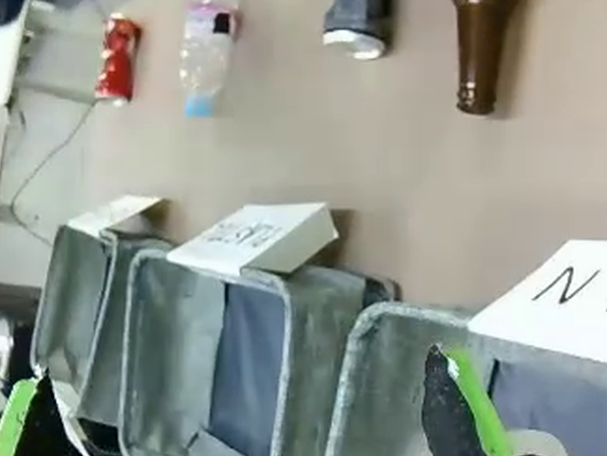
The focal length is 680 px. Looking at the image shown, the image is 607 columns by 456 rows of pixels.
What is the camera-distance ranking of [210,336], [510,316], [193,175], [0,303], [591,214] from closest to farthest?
[510,316]
[591,214]
[210,336]
[193,175]
[0,303]

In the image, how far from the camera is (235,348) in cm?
66.6

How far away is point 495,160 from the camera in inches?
17.99

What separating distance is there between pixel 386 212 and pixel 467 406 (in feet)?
1.366

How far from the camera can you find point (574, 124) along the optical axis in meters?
0.408

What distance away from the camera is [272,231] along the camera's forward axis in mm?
543

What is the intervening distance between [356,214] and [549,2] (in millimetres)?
233

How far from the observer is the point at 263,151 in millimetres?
688

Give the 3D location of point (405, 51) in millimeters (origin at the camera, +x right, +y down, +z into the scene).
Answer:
(84, -141, 537)

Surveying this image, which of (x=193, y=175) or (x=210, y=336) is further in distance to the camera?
(x=193, y=175)

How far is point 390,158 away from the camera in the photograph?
540 millimetres

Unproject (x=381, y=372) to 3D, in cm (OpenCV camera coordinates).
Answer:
(4.9, 8.9, 41.7)

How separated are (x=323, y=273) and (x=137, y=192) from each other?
0.486 m

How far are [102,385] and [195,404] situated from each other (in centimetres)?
11.6

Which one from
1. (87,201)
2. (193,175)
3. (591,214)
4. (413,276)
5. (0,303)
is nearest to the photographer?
(591,214)

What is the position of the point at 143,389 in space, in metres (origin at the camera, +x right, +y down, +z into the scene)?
(-0.165, 0.170, 0.689)

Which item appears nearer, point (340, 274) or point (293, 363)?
point (293, 363)

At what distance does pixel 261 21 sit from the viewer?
72.4 cm

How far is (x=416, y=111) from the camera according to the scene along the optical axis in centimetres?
52.2

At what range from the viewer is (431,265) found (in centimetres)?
49.3

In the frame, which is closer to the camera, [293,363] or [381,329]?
[381,329]

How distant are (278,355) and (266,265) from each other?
0.120 metres

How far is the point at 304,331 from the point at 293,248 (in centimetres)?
9.4
